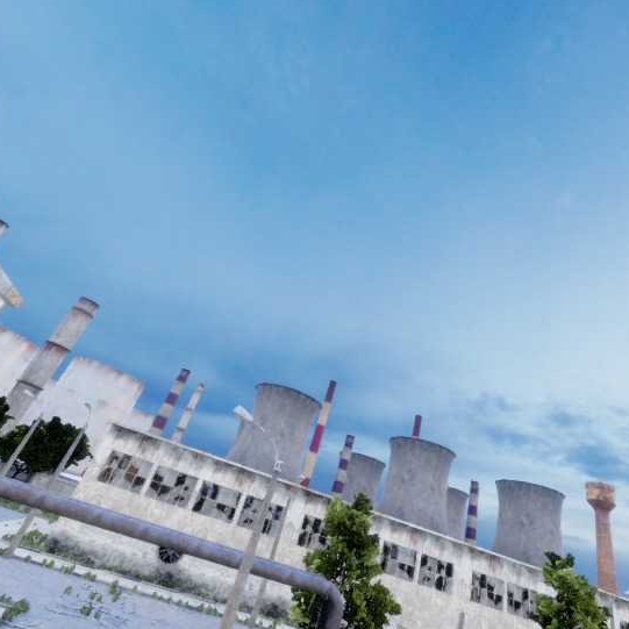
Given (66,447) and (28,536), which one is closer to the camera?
(28,536)

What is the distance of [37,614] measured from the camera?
1850 cm

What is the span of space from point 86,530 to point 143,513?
4072 mm

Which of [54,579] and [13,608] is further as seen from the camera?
[54,579]

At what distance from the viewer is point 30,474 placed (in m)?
49.1

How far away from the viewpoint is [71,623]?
1863 centimetres

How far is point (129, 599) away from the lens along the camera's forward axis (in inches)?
969

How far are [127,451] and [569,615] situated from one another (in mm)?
33536

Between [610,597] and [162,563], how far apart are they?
4617 cm

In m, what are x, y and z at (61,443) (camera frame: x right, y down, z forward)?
(-36.03, 18.57, 54.58)

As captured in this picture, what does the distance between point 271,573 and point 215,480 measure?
1995cm

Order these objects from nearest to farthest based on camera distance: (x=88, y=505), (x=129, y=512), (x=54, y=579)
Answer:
(x=88, y=505)
(x=54, y=579)
(x=129, y=512)

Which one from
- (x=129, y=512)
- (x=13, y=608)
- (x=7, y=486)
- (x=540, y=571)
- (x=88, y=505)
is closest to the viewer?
(x=7, y=486)

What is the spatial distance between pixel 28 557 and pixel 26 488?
16.1 metres

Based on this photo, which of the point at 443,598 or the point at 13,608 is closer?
the point at 13,608

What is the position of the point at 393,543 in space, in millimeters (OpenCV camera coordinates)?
(7725, 22174, 35581)

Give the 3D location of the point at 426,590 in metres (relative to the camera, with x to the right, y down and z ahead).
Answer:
(10.57, 25.94, 34.50)

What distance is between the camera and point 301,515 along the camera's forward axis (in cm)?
3439

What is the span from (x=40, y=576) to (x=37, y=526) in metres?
16.6

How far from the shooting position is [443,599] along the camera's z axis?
1360 inches

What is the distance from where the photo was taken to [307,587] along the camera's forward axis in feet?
51.7

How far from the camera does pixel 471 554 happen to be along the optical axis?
36.9 meters

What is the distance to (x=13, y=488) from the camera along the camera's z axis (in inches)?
577
